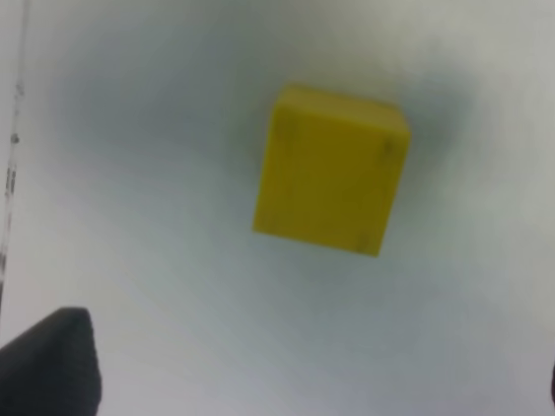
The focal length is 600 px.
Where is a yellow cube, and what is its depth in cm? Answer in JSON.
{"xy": [329, 172], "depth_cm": 18.8}
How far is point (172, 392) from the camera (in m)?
0.282
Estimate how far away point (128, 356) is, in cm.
27.7
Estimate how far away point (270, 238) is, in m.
0.247
